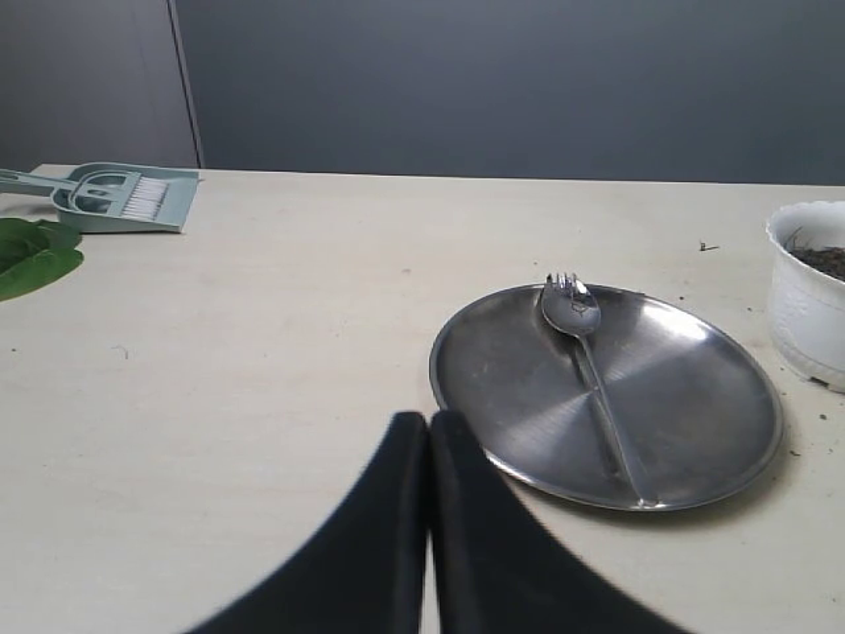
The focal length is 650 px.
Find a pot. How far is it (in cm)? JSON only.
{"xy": [808, 297], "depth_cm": 38.3}
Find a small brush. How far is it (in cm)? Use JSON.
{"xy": [120, 198], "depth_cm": 59.5}
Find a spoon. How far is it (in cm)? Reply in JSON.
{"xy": [588, 358], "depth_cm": 42.6}
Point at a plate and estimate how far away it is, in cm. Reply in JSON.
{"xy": [528, 398], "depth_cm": 39.9}
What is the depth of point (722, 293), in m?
0.507
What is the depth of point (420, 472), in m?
0.093
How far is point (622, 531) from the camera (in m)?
0.321
